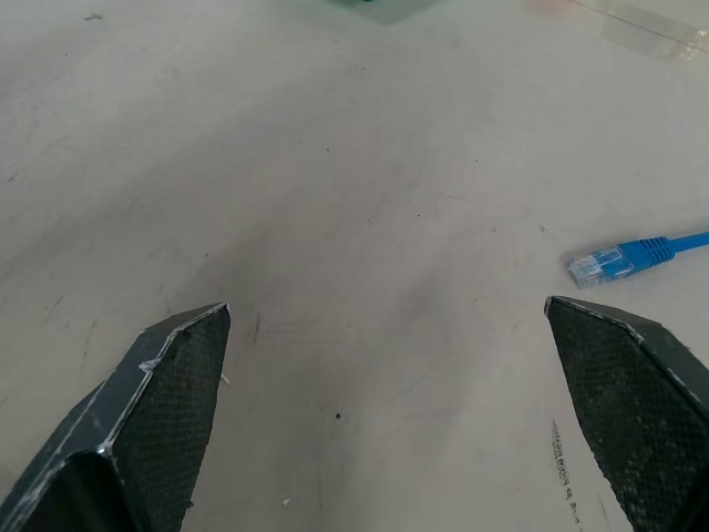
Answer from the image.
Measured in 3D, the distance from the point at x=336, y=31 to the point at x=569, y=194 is 15.1cm.
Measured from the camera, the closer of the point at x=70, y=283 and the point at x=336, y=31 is the point at x=70, y=283.
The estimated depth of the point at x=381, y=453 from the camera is 12.1cm.
